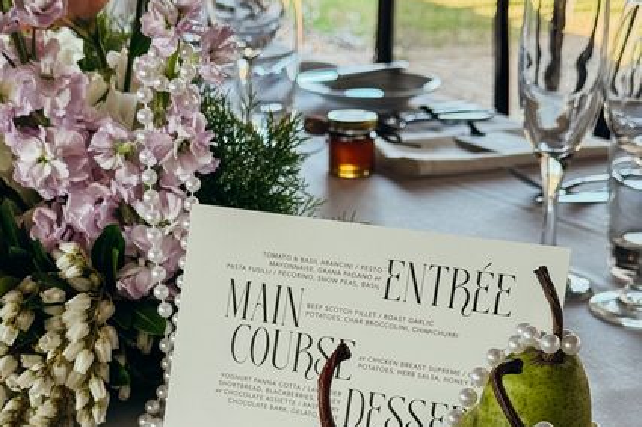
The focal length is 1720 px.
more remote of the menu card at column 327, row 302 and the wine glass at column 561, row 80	The wine glass.
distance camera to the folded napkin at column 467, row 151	138 centimetres.
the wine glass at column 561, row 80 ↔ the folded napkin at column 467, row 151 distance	36 centimetres.
